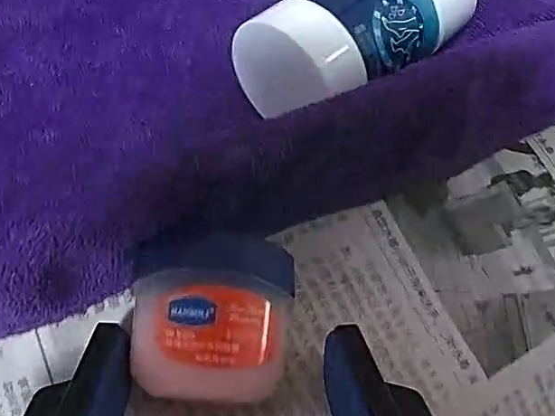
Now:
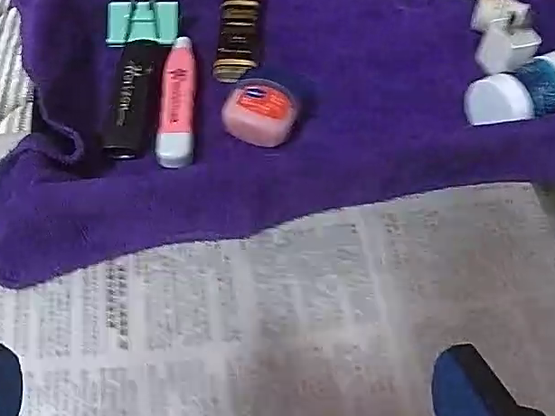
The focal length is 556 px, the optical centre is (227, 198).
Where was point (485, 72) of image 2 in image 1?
[268, 1]
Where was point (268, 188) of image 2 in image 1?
out of view
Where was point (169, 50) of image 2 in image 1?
out of view
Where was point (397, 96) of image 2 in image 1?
[101, 84]
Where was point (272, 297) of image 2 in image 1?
out of view
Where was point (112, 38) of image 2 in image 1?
out of view
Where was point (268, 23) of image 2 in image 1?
out of view
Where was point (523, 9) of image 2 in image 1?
out of view
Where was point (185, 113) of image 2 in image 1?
out of view
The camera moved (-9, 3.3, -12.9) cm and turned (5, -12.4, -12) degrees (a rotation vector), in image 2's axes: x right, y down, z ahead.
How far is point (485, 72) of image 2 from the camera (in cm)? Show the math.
Same point in image 1: (268, 1)
Lens distortion: too large to triangulate
Estimated depth ≈ 30.5 cm
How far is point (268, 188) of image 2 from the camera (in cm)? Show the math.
Same point in image 1: out of view, so can't triangulate
Estimated depth ≈ 23.5 cm
